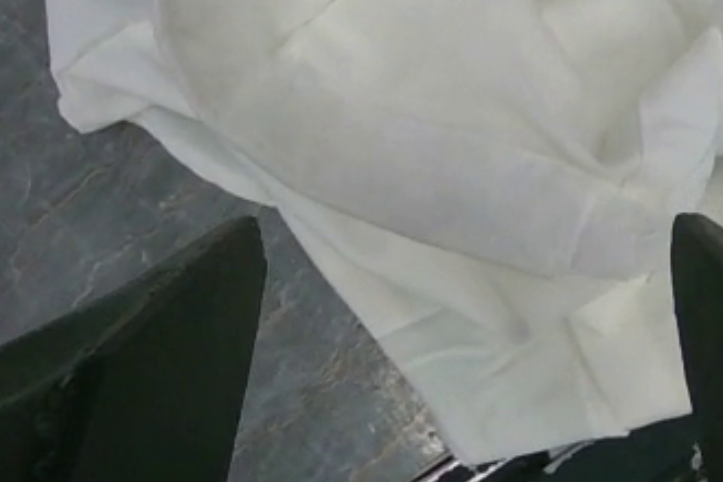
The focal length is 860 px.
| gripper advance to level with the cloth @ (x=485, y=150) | 2.2 in |
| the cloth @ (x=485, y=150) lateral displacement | Right by 0.2 in |
